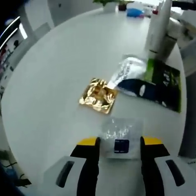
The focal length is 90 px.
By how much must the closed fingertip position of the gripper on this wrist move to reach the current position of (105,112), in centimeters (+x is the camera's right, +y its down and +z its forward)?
(-1.0, -3.0, 2.6)

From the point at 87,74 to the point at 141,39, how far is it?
22.3 cm

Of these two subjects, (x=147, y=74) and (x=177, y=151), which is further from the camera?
(x=147, y=74)

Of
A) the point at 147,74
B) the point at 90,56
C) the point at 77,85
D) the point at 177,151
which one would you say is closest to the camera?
the point at 177,151

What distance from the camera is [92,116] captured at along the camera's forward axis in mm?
150

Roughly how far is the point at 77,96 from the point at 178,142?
218mm

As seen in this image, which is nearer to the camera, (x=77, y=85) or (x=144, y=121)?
(x=144, y=121)

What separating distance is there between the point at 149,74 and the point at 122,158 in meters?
0.17

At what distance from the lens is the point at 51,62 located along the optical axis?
26.1cm

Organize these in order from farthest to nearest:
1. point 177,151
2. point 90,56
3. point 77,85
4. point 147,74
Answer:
point 90,56 > point 77,85 > point 147,74 > point 177,151

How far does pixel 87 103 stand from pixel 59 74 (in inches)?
5.09

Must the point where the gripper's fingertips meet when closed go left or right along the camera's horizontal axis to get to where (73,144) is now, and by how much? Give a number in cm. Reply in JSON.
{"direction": "left", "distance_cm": 7.2}

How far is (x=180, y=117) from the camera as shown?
0.347 feet

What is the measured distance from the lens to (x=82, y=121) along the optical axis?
5.90 inches

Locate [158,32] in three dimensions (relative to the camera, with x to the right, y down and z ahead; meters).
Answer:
(0.105, -0.129, 0.098)

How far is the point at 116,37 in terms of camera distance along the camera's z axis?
0.24 m

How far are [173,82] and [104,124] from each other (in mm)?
173

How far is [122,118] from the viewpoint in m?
0.13

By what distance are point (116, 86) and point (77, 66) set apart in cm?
12.1

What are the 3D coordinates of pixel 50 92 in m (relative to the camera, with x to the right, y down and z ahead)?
(-0.122, -0.013, 0.198)

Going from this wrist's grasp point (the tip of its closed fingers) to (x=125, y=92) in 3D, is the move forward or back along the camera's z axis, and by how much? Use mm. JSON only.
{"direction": "forward", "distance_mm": 31}

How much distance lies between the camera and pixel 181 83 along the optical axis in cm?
13.0

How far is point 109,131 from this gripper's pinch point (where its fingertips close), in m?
0.01

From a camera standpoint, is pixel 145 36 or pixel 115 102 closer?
pixel 115 102

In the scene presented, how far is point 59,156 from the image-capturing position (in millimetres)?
132

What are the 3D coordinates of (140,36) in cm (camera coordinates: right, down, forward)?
(14.0, -23.0, 23.0)

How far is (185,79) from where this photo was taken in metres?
0.13
